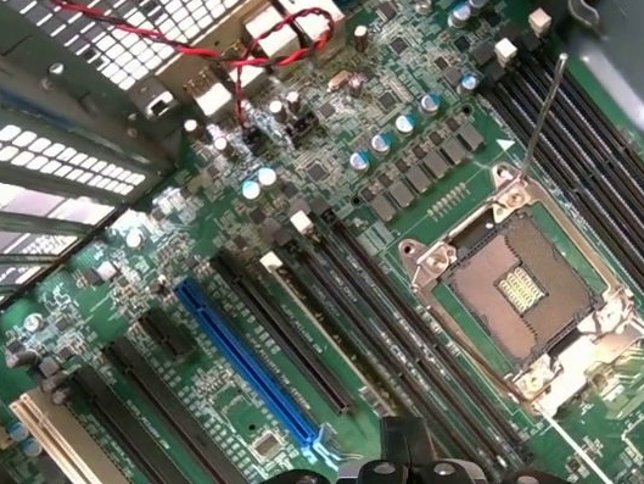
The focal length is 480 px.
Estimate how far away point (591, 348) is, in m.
0.21
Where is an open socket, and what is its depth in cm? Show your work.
Location: (526, 290)
Opposite edges: (463, 221), (591, 372)
Span in the image = √((591 − 463)² + (372 − 221)²) = 198 px
Real span ≈ 8.9 cm
Distance from the camera = focal length × real span / span in the image = 480 × 8.9 / 198 = 21.6 cm
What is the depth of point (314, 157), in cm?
22.1
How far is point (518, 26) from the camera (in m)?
0.22
